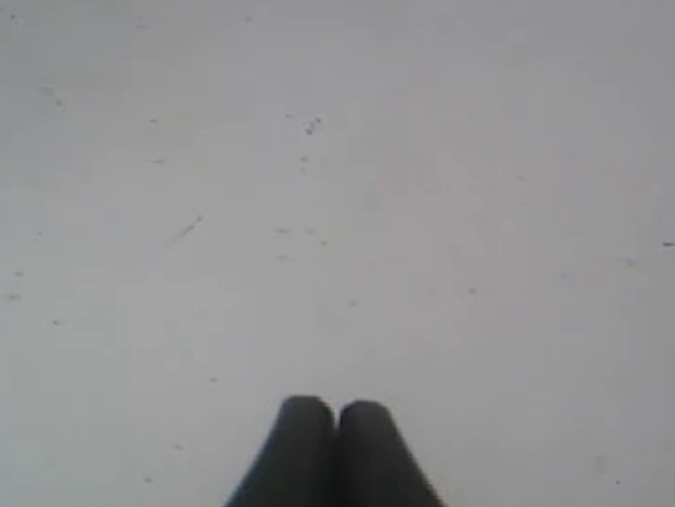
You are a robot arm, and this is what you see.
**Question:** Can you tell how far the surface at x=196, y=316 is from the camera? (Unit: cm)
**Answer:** 36.5 cm

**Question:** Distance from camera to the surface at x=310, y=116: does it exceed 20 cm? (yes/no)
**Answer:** yes

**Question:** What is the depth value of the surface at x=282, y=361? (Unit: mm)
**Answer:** 363 mm

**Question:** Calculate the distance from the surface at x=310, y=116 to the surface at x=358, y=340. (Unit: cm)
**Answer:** 9.1 cm

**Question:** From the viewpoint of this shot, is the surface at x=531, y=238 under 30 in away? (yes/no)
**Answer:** yes

